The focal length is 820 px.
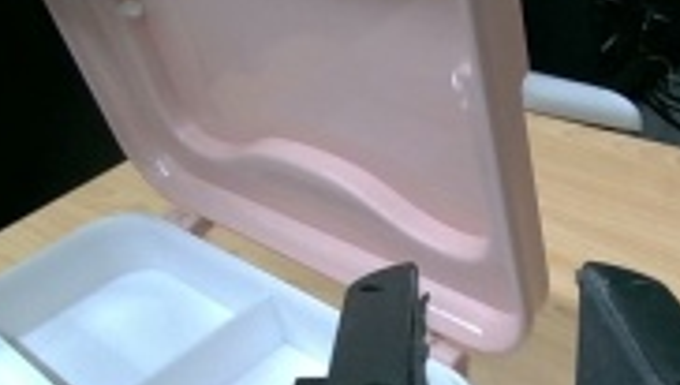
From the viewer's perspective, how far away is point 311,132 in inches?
11.18

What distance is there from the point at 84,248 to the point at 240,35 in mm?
129

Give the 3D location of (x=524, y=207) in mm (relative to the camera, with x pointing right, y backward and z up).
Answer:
(49, -211, -4)

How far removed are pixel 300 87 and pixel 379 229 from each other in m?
0.05

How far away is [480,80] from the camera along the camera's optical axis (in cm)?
18.9

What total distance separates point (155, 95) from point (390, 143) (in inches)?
5.16

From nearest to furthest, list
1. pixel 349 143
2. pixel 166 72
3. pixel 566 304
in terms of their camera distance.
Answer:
pixel 349 143 → pixel 166 72 → pixel 566 304

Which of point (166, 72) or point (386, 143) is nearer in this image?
point (386, 143)

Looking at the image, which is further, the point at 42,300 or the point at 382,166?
the point at 42,300

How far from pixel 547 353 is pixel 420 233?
19.1cm

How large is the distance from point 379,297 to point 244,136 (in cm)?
23.2

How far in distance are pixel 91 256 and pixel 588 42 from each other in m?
1.61

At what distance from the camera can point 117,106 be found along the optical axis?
1.211ft

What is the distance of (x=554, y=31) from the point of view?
181.9 centimetres

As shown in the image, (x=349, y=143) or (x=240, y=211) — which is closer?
(x=349, y=143)

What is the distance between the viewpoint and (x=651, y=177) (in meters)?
0.53

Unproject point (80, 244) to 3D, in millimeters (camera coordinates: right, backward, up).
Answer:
(-108, -356, -23)

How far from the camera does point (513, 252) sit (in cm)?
21.7

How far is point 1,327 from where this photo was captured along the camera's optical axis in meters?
0.34

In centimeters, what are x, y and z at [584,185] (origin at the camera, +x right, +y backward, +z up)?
(16.6, -53.8, 0.5)

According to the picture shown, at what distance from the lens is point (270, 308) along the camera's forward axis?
293mm

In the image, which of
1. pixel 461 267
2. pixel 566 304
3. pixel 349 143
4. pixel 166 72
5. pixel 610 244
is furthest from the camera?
pixel 610 244

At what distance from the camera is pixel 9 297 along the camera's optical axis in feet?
1.12
